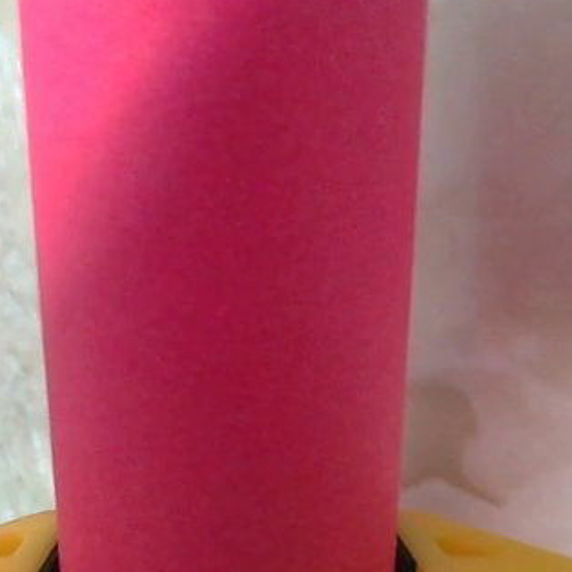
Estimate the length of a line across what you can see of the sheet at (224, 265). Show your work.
Real size ≈ 3.8 cm
Edge pixels: (39, 265), (410, 265)
Size in pixels = 410 - 39 = 371 px
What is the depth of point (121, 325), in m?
0.068
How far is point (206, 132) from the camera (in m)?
0.062
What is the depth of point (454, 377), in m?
0.153
